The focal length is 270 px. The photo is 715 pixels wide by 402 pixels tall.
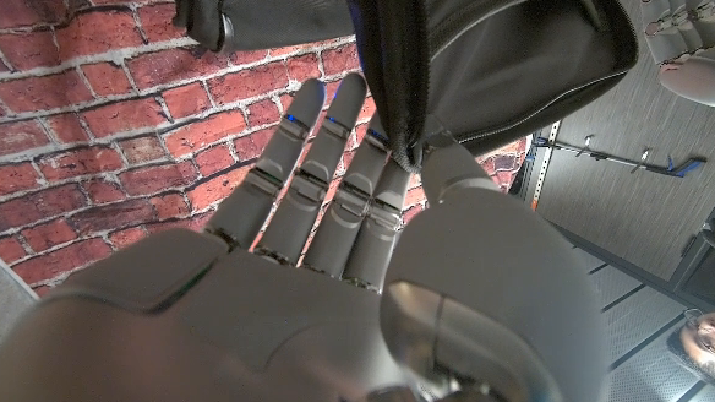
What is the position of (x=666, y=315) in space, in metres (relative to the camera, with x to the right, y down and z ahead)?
(1.744, 0.598, 1.572)

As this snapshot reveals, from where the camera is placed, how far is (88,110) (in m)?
0.57

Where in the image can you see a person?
(708, 333)

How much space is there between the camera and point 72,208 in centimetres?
64.0

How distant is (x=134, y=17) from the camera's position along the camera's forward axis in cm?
51.7

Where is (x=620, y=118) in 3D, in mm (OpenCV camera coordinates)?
(1575, -458, 1672)

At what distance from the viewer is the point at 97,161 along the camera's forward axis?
61.3 cm

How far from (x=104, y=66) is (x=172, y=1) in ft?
0.58

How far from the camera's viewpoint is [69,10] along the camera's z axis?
19.74 inches

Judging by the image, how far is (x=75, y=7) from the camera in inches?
19.41

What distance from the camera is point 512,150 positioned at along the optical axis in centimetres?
113.6

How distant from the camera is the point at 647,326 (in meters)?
1.52

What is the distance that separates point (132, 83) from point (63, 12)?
158 mm

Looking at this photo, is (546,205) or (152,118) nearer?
(152,118)

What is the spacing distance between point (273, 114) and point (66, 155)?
46.5cm

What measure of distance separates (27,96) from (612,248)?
2789 millimetres

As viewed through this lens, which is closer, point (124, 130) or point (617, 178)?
point (124, 130)

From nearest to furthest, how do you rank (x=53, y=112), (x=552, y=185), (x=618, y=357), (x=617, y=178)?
(x=53, y=112), (x=618, y=357), (x=617, y=178), (x=552, y=185)
